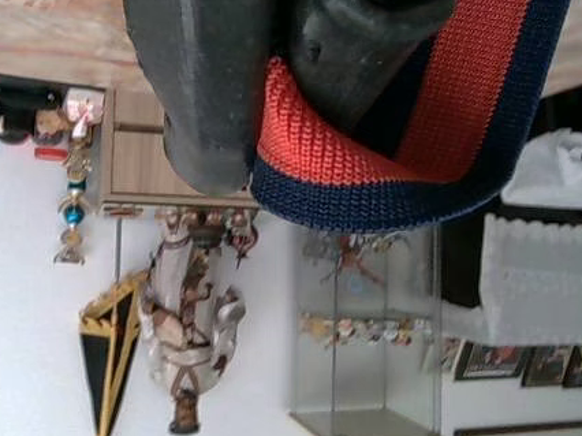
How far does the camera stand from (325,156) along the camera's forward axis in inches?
2.51

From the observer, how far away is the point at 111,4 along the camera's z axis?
55.3 centimetres

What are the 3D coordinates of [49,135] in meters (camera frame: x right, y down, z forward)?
(-0.693, -0.236, 1.504)

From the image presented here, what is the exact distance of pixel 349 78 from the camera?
6.4cm

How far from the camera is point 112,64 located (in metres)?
0.737

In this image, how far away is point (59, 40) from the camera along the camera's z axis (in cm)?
65.6

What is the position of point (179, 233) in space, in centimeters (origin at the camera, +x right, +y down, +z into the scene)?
(-31.2, 4.2, 149.6)

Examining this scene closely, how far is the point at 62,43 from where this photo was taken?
2.182 ft

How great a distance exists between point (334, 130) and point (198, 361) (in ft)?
5.110

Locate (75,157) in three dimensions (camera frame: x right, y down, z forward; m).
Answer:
(-0.633, -0.177, 1.546)

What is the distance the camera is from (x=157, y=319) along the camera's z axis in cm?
153.4

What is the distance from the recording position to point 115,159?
119.7 cm

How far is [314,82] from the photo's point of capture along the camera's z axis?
6.3cm

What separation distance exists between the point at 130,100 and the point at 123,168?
0.519 ft
